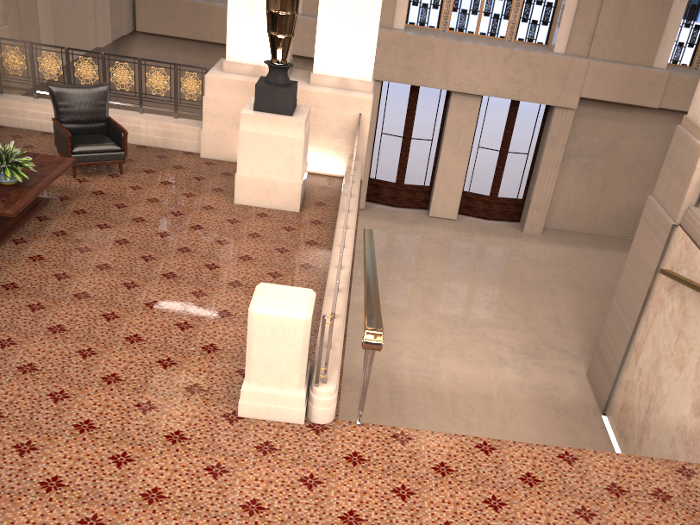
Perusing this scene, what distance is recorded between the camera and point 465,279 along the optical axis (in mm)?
14372

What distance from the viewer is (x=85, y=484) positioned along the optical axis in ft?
13.9

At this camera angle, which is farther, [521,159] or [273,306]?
[521,159]

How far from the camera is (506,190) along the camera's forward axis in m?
17.0

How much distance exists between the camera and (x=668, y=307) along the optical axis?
9.37 m

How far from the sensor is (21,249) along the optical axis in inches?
266

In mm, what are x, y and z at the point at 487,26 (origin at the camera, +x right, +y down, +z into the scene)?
(2789, -4718, 16109)

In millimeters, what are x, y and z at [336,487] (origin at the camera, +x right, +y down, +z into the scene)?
(-83, 1349, 4444)

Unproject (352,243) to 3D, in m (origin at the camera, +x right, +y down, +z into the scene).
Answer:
(0.02, -0.17, 7.12)

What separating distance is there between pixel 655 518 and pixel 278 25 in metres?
5.67

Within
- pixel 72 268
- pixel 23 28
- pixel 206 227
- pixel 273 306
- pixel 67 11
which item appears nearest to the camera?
pixel 273 306

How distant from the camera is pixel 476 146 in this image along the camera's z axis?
657 inches

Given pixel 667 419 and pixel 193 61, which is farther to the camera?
pixel 193 61

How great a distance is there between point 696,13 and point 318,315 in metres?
13.0

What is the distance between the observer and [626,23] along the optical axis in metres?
15.3

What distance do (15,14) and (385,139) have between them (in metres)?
8.02

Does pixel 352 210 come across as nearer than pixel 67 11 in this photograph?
Yes

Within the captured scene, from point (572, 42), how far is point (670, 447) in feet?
31.1

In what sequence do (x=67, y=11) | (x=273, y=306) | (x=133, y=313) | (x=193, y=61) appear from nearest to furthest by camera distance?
(x=273, y=306), (x=133, y=313), (x=67, y=11), (x=193, y=61)

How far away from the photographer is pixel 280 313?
4665 millimetres

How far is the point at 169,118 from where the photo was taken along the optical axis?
31.9ft

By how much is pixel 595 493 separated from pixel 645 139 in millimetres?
13386

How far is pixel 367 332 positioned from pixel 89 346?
2.19 metres
